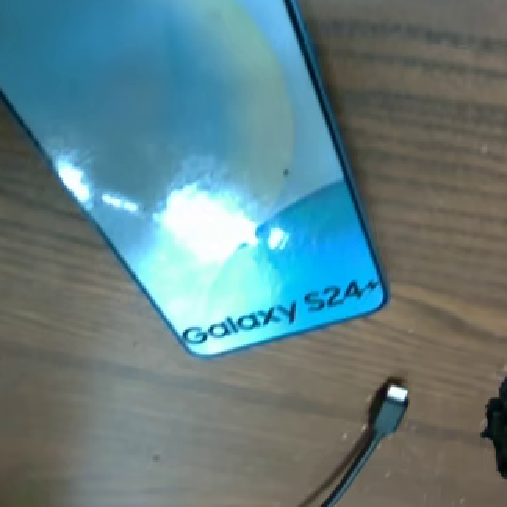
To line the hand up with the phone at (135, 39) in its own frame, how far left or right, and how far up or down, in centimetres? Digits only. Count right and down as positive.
-1.9, -5.9
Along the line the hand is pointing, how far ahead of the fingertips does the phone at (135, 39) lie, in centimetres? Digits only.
5.2
